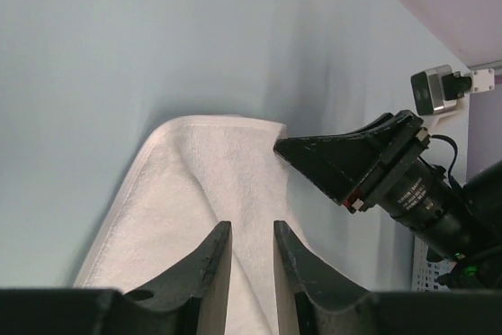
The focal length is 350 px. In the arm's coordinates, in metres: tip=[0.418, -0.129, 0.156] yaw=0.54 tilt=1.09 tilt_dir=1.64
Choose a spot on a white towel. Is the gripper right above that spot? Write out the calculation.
White towel: pixel (204, 170)
Where the gripper would land: (126, 215)
Error right in the picture: about 0.063 m
Error up in the picture: about 0.035 m
Picture right, in the arm's axes = (cos(yaw), sin(yaw)) = (cos(0.54), sin(0.54)) = (0.858, 0.514)
Picture up, in the arm's axes = (-sin(yaw), cos(yaw)) = (-0.514, 0.858)
Move = error right * picture right + error up * picture up = 0.063 * (0.858, 0.514) + 0.035 * (-0.514, 0.858) = (0.036, 0.062) m
New position = tip + move = (0.418, -0.129) + (0.036, 0.062) = (0.454, -0.067) m
Distance to move = sqrt(0.036^2 + 0.062^2) = 0.072 m
Lined up (within 0.02 m)? 0.072 >= 0.02, so no
